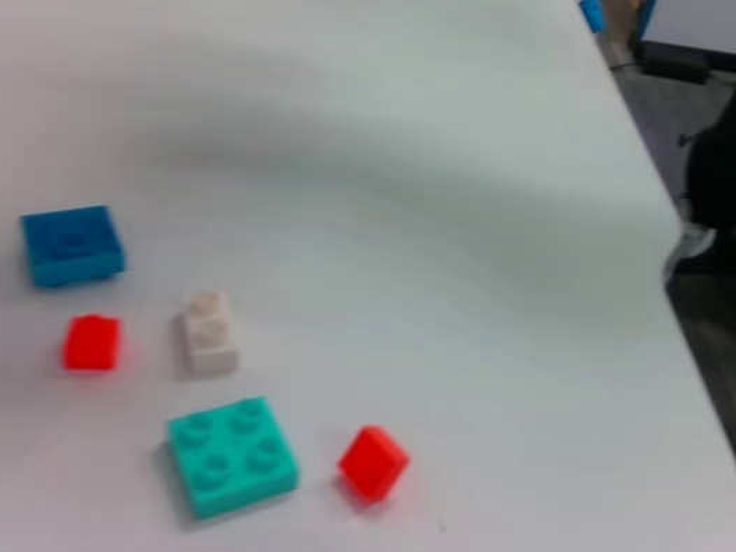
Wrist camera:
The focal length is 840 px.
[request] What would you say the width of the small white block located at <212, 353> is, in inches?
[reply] 0.6
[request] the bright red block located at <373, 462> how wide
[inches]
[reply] 0.7
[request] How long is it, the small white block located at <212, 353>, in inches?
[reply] 1.2
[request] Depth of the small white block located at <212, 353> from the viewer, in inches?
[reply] 11.2
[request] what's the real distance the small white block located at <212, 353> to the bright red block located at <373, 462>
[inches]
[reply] 2.7
